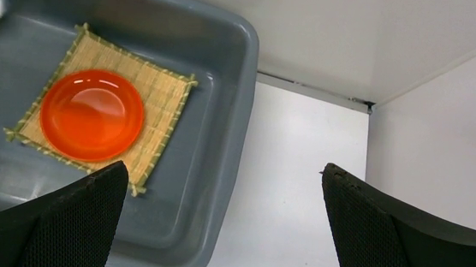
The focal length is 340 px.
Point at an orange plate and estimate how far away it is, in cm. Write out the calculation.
Location: (93, 108)
Opposite edges: (41, 124), (142, 107)
Apparent size = √((142 − 41)² + (124 − 107)²) = 102 px
Actual size ≈ 15.2 cm
Depth = focal length × actual size / apparent size = 340 × 15.2 / 102 = 50.7 cm
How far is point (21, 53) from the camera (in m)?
0.549
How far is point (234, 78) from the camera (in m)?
0.514
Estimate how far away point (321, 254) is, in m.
0.578
